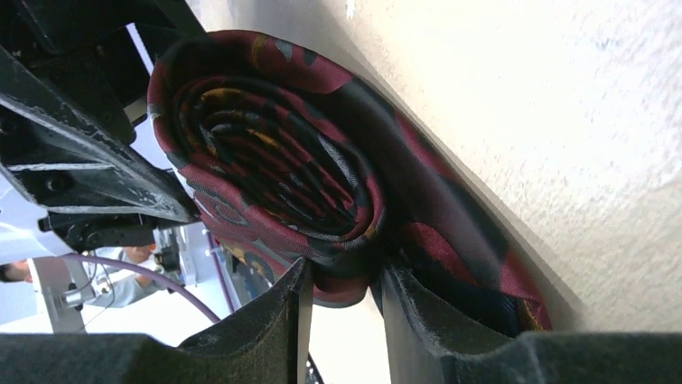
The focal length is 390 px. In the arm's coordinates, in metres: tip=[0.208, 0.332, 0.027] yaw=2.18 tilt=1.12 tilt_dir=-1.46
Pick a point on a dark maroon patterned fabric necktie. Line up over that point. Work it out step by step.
Dark maroon patterned fabric necktie: at (320, 181)
Going straight down, the gripper lands at: (385, 252)
Gap right in the image: about -0.007 m
Gap up in the image: about 0.033 m
Image right, in the arm's axes = (cos(yaw), sin(yaw)) = (cos(2.18), sin(2.18)) = (-0.572, 0.820)
Image up, in the arm's axes = (-sin(yaw), cos(yaw)) = (-0.820, -0.572)
Move = gap right * image right + gap up * image up = -0.007 * (-0.572, 0.820) + 0.033 * (-0.820, -0.572) = (-0.023, -0.025) m
Goal = tip + move = (0.208, 0.332) + (-0.023, -0.025) = (0.185, 0.307) m
Length of the move = sqrt((-0.023)^2 + (-0.025)^2) = 0.034 m
Lined up to begin with (within 0.02 m)? 0.034 >= 0.02, so no
